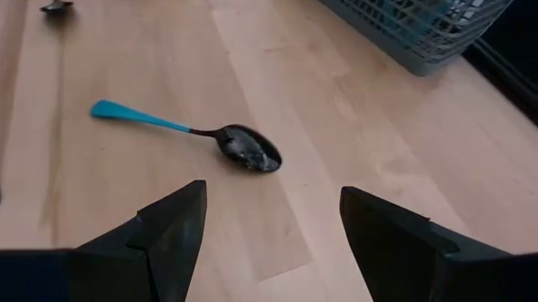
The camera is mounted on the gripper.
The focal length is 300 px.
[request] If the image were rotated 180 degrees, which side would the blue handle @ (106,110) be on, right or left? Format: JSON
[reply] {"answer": "right"}
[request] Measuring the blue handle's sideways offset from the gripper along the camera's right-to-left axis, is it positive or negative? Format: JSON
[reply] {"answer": "positive"}
